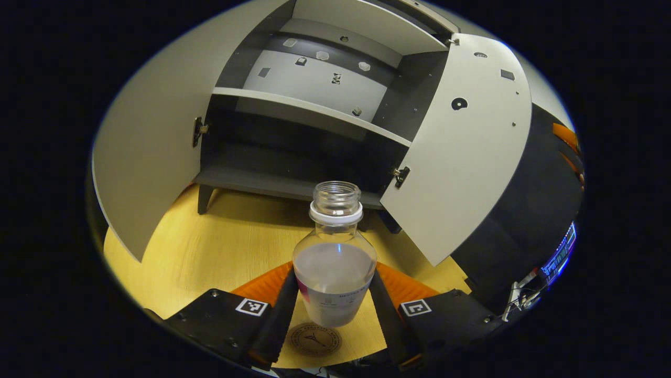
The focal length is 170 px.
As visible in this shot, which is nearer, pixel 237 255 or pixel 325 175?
pixel 237 255

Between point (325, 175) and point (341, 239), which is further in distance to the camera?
point (325, 175)

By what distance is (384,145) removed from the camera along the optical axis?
0.435m

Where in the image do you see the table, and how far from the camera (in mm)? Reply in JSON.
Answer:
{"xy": [230, 251], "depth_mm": 252}

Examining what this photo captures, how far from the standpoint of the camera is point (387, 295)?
0.279ft

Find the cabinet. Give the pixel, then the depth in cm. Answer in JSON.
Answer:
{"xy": [294, 180], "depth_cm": 34.0}

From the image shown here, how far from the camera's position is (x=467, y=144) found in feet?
0.690

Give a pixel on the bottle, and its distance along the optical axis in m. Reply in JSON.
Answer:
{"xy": [335, 262], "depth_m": 0.097}

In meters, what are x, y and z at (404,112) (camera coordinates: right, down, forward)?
(0.197, -0.259, 0.400)

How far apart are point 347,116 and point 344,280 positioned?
27.1 cm

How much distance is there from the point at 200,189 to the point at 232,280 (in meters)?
0.217

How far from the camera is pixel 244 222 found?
0.328 metres

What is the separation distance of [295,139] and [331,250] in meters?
0.474

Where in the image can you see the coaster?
(315, 339)

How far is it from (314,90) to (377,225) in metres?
0.524

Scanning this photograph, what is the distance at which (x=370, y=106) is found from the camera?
525 mm

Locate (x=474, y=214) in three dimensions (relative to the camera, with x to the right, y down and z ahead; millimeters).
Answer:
(208, 39, 185)

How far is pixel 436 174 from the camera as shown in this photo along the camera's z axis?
26.4 cm

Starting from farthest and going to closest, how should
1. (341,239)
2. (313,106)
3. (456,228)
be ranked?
(313,106) → (456,228) → (341,239)

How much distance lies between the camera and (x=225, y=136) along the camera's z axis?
412 millimetres

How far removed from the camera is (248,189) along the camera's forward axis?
0.272 m
